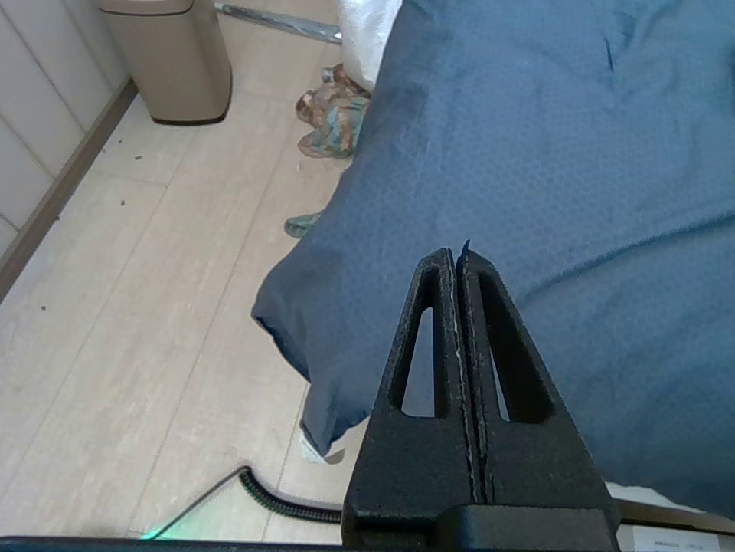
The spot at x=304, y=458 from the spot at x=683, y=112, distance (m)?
0.742 m
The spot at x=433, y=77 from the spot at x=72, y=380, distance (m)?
0.857 m
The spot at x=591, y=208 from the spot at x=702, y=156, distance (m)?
0.113 m
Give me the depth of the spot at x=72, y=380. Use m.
0.919 m
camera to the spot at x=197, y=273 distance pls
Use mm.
1036 mm
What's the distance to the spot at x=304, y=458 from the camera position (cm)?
85.5 cm
